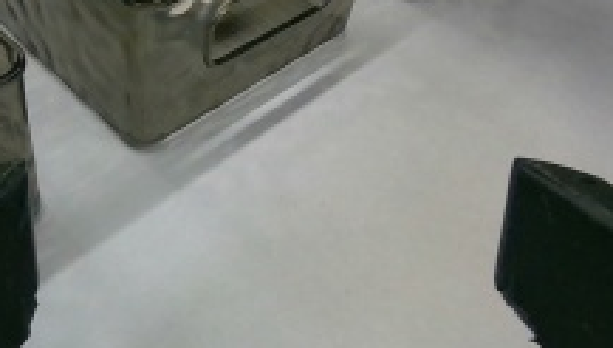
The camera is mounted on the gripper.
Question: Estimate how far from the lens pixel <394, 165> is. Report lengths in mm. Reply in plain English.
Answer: By my estimate, pixel <394, 165> is 287mm from the camera.

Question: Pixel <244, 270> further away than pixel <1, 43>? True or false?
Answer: true

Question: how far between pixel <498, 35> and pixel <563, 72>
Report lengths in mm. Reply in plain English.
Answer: A string stretched from pixel <498, 35> to pixel <563, 72> would measure 41mm.

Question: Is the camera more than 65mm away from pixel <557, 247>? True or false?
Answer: true

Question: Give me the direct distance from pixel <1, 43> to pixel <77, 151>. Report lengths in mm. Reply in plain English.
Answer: The Euclidean distance from pixel <1, 43> to pixel <77, 151> measures 79mm.

